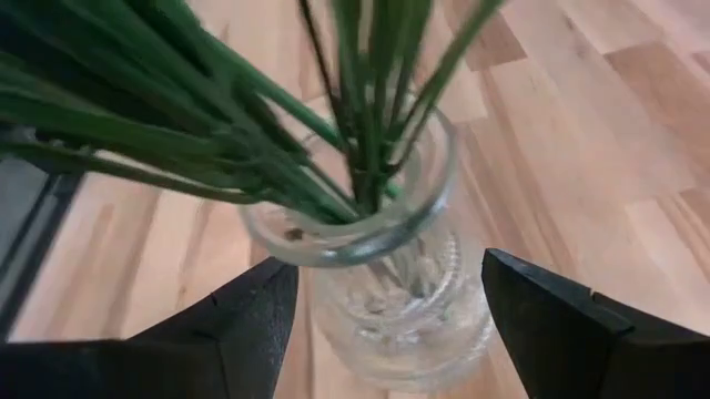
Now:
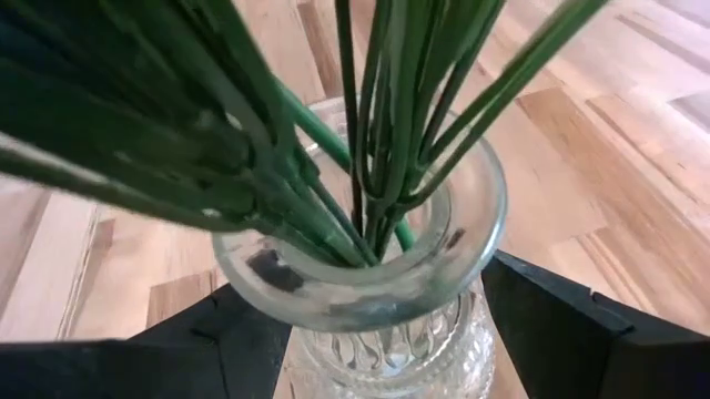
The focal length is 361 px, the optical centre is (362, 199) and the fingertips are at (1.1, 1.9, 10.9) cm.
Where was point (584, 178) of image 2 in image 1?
[674, 138]
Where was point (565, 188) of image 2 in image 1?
[650, 149]
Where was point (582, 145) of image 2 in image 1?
[678, 102]
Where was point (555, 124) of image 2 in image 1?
[649, 80]
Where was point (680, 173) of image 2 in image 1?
out of view
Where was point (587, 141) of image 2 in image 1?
[685, 97]
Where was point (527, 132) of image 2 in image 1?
[614, 90]
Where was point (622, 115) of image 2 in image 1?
out of view
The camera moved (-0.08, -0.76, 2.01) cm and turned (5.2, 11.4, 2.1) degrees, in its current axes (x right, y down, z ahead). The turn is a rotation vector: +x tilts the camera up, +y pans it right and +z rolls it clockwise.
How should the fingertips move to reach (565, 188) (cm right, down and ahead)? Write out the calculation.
Match in image 1: (650, 149)
Lens distortion: small, but there's too little parallax to triangulate reliably
Estimated depth ≈ 21.3 cm
Right of the camera = (x - centre x) · depth / focal length = (565 - 362) · 21.3 / 361 = 12.0 cm
Down from the camera = (y - centre y) · depth / focal length = (188 - 199) · 21.3 / 361 = -0.6 cm
From the fingertips = (right, down, depth) - fingertips = (12.0, -0.6, 21.3) - (1.1, 1.9, 10.9) = (10.9, -2.5, 10.4) cm
Would the fingertips close on that exact spot? no
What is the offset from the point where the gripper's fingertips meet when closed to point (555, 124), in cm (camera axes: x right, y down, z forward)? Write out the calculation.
Match in image 1: (649, 80)
Lens distortion: small, but there's too little parallax to triangulate reliably
Estimated depth ≈ 24.7 cm
Right of the camera ≈ 13.4 cm
Down from the camera ≈ -5.2 cm
From the fingertips = (right, down, depth) - fingertips = (13.4, -5.2, 24.7) - (1.1, 1.9, 10.9) = (12.3, -7.1, 13.8) cm
Would the fingertips close on that exact spot? no
